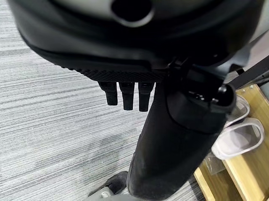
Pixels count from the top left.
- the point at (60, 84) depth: 60.0 cm
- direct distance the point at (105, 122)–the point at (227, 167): 49.0 cm
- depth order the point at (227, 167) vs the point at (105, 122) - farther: the point at (105, 122)
